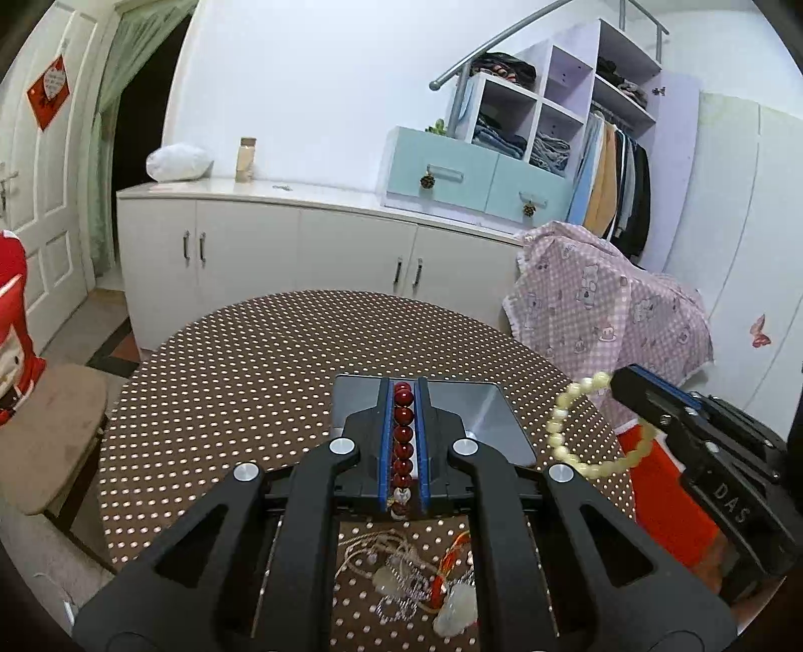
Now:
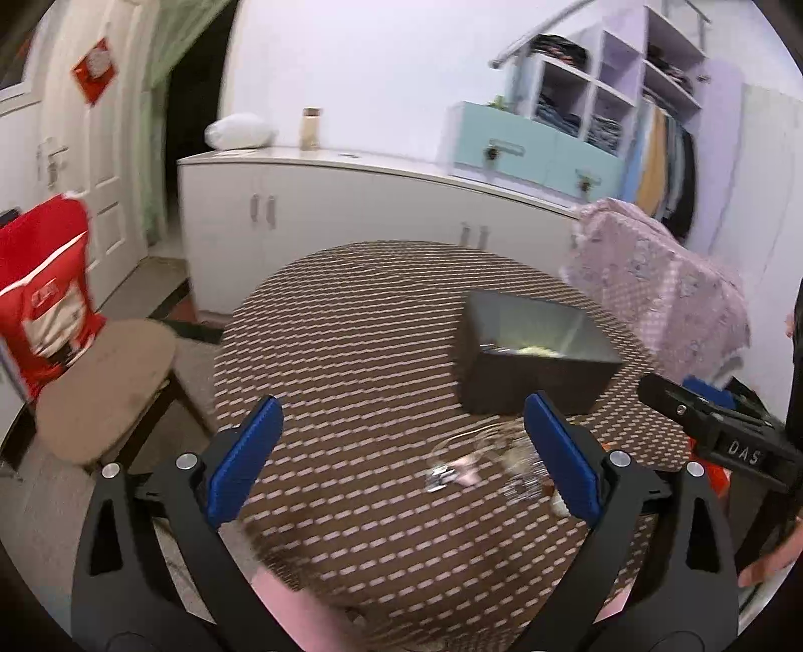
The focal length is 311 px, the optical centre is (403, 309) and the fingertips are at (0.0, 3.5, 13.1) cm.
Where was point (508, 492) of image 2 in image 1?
[377, 612]
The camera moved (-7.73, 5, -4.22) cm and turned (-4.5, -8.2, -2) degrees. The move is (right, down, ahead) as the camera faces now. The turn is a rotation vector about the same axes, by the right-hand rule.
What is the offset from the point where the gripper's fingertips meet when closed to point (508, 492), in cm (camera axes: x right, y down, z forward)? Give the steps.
Same point in image 1: (377, 612)
Lens distortion: too large to triangulate
Depth: about 18.0 cm
Right of the camera: about 7.3 cm
Down from the camera: about 12.7 cm
From the fingertips = (right, down, depth) - fingertips = (7.3, 12.7, 18.0) - (0.0, 3.5, 13.1) = (7.3, 9.2, 4.9) cm
If I closed now, would that point be between the fingertips? no
